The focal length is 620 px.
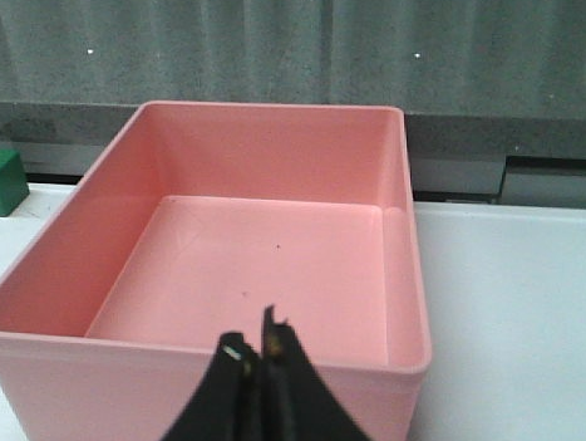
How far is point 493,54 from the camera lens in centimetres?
70.1

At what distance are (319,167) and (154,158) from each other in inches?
6.15

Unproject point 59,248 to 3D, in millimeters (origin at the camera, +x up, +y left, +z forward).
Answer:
(-19, 156, 405)

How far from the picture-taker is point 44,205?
23.95 inches

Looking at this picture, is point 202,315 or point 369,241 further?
point 369,241

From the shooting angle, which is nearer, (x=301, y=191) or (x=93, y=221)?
(x=93, y=221)

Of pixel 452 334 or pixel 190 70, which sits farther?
pixel 190 70

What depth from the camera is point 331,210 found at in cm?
59.4

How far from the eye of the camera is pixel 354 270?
0.517 m

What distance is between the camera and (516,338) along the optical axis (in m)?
0.460

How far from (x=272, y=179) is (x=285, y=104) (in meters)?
0.075

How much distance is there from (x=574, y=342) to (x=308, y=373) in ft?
1.369

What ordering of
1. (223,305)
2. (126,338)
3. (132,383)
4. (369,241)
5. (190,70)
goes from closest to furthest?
(132,383), (126,338), (223,305), (369,241), (190,70)

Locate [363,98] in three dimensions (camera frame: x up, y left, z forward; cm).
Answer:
(11.7, -6.7, 59.7)

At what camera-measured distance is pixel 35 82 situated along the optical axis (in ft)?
2.102

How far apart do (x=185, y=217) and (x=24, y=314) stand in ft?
0.749

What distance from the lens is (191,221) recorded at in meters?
0.574

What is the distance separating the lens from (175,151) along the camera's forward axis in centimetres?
58.5

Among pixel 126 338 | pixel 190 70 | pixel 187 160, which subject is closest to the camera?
pixel 126 338

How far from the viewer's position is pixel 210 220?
577 millimetres

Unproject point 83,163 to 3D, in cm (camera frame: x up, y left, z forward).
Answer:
(5.9, 21.8, 62.9)

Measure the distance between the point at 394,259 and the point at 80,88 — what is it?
37.3 centimetres

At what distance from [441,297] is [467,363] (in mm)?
70
